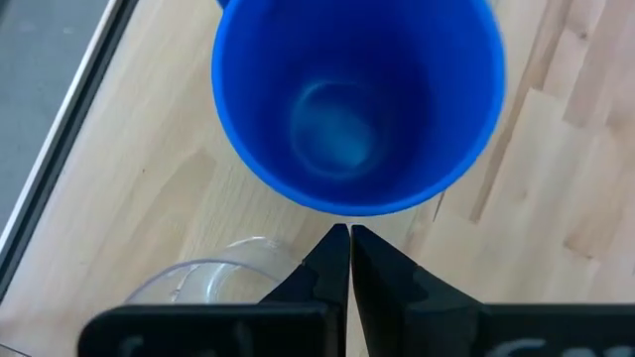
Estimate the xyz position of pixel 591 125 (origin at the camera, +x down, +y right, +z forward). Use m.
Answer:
(-0.065, 0.316, 0.369)

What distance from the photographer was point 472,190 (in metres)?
0.37

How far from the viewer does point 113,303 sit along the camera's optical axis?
18.0 centimetres

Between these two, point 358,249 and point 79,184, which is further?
point 79,184

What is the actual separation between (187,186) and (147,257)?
0.150 feet

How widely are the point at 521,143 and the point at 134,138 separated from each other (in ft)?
1.28

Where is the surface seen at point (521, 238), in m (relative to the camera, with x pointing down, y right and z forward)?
(0.066, 0.233, 0.370)

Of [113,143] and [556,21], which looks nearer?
[113,143]

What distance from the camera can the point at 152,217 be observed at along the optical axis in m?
0.18

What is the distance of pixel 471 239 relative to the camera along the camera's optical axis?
37.0cm

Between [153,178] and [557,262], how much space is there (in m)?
0.42

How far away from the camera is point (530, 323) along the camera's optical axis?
35 mm

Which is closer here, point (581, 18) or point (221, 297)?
point (221, 297)

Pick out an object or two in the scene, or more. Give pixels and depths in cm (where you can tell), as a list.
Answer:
- glass [203,288]
- mug [358,99]: 19.0 cm

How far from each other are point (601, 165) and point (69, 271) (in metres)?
0.51

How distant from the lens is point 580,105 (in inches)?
14.53

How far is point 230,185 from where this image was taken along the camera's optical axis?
0.615 ft

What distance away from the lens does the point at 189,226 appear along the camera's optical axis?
185 mm
